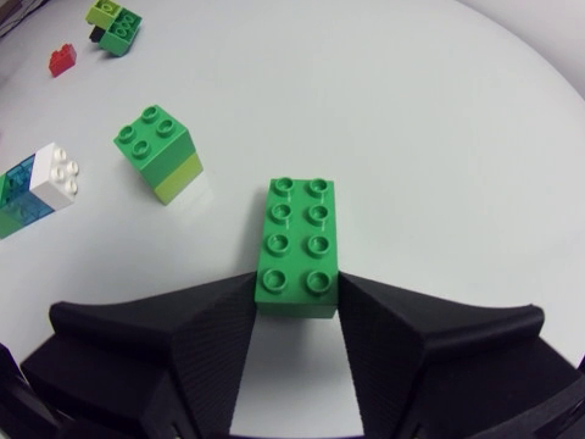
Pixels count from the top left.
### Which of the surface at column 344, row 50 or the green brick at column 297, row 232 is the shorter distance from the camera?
The green brick at column 297, row 232 is nearer.

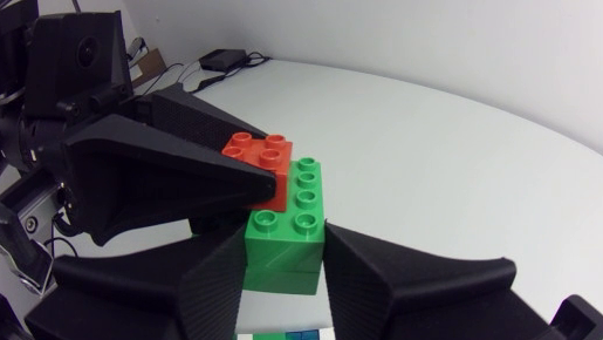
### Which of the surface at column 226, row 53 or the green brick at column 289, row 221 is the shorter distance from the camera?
The green brick at column 289, row 221 is nearer.

